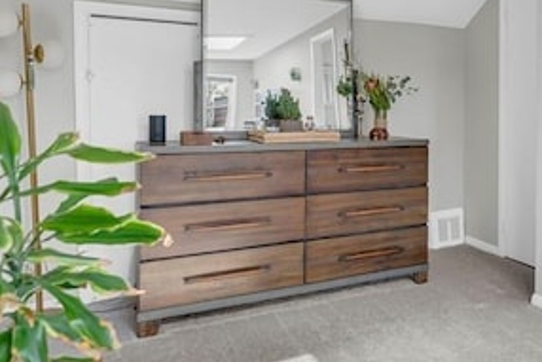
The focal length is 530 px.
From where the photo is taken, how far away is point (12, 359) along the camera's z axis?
1024 mm

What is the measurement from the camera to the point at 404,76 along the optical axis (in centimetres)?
432

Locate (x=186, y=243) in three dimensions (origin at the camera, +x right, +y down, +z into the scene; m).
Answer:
(-0.43, 0.33, 3.17)

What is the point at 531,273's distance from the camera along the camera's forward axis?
12.2ft

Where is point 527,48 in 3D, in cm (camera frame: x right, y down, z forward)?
(199, -103, 374)

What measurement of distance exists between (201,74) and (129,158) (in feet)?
8.50

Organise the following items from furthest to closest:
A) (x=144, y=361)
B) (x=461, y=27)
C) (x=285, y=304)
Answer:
(x=461, y=27), (x=285, y=304), (x=144, y=361)

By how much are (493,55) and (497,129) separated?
0.63 m

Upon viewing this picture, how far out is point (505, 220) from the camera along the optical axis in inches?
163

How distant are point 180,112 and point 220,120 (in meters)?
0.31

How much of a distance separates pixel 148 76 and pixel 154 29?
0.32m

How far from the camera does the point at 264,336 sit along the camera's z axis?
3.03 m

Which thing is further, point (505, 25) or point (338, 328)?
point (505, 25)

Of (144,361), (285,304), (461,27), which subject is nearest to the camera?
(144,361)

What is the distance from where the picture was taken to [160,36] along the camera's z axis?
3.72 meters

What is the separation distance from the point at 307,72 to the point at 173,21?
0.98 meters

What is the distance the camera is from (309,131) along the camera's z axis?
11.8 feet

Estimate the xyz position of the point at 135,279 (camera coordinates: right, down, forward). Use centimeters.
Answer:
(-82, 60, 378)

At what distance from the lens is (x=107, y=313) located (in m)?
3.62

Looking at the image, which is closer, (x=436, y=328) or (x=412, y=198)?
(x=436, y=328)

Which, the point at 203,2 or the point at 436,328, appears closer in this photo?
the point at 436,328

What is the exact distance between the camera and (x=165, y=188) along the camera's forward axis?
10.2 ft

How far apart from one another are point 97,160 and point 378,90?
2.89 meters
